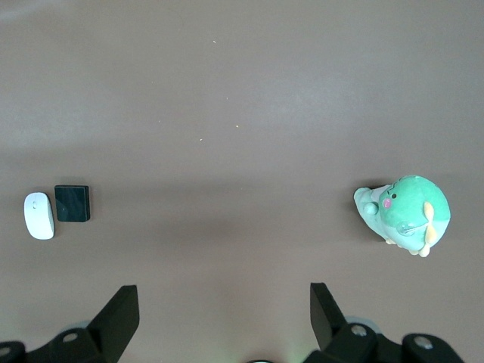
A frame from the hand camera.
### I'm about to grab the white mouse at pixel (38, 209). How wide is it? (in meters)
~0.061 m

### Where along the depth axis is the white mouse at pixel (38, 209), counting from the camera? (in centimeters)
~66.5 cm

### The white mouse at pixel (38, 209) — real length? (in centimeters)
~10.9 cm

